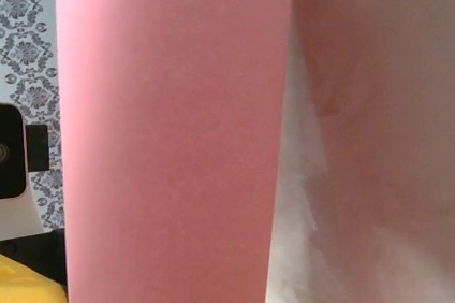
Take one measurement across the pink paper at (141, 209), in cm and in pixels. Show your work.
Physical span ≈ 3.1 cm
Opposite edges: (65, 209), (273, 209)
Span in the image = 273 - 65 = 208 px
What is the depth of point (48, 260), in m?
0.185
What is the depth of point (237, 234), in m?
0.063
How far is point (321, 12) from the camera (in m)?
0.117
